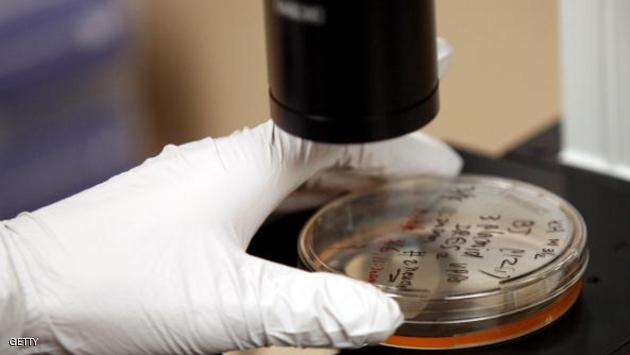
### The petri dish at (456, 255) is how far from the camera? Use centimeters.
approx. 50.6 cm

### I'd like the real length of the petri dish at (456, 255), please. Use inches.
approx. 3.7 in

